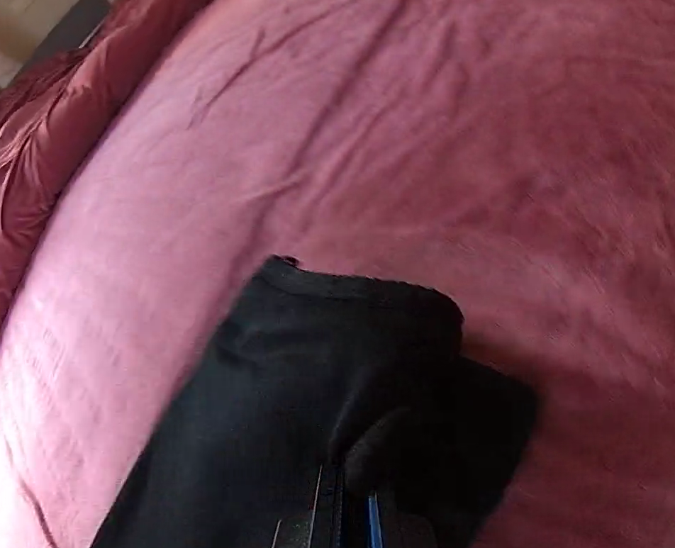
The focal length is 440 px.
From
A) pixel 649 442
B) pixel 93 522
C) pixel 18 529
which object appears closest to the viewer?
pixel 649 442

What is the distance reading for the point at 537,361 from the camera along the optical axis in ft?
0.423

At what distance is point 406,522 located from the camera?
8.1 cm

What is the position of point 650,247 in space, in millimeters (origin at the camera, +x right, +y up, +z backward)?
(106, 15, -123)

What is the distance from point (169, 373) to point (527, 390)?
0.197m

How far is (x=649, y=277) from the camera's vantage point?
11.9 cm

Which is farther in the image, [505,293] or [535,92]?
[535,92]

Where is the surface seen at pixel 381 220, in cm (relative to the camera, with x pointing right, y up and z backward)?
(2.0, 2.5, -20.0)

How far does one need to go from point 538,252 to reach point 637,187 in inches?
1.92

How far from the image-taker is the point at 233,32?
1.805 ft

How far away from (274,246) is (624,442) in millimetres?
193

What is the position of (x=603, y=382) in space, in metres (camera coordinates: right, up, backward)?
(0.081, -0.030, -0.113)

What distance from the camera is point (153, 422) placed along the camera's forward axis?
228 mm

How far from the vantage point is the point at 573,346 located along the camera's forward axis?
0.124 m

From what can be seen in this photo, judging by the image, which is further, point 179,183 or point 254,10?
point 254,10

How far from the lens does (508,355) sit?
13.6cm

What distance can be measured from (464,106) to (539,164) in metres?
0.061

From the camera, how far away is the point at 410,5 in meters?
0.295

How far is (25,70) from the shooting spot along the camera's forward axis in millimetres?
1271

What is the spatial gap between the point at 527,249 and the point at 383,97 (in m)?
0.145

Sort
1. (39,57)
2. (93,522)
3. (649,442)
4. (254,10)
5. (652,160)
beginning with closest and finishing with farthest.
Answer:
1. (649,442)
2. (652,160)
3. (93,522)
4. (254,10)
5. (39,57)

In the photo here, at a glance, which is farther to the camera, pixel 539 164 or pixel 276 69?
pixel 276 69

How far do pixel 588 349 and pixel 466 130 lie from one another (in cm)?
12.1
